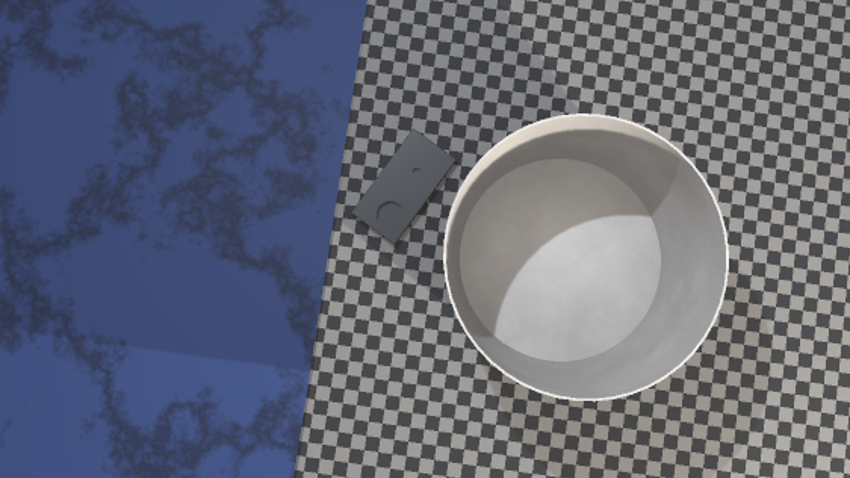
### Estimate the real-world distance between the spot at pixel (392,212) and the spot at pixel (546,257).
4.3 in

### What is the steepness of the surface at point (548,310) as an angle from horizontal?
0°

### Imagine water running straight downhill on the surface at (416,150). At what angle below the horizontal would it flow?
0°

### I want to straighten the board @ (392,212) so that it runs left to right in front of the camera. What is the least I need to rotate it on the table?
54°

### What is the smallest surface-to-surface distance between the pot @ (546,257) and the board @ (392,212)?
1.0 in

